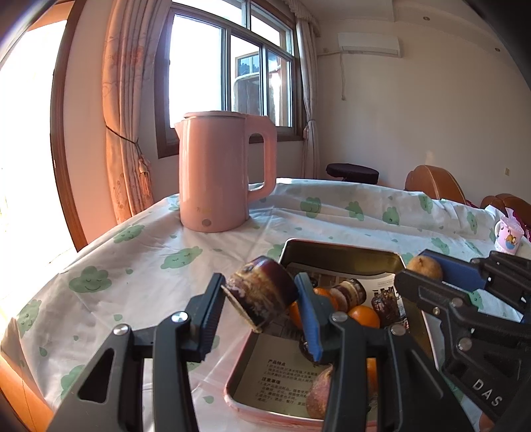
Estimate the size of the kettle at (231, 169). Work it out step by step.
True span ≈ 18.2 cm
Opposite edges: (178, 173), (276, 167)
Span in pixels = √((276 − 178)² + (173 − 167)²) = 98 px
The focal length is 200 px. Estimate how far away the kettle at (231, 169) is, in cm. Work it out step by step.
Depth = focal length × true span / span in pixels = 200 × 18.2 / 98 = 37.1 cm
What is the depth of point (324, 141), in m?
2.34
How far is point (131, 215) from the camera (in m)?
0.77
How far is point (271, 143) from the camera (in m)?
0.35
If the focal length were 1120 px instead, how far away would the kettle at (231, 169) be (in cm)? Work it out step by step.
Depth = focal length × true span / span in pixels = 1120 × 18.2 / 98 = 208.0 cm
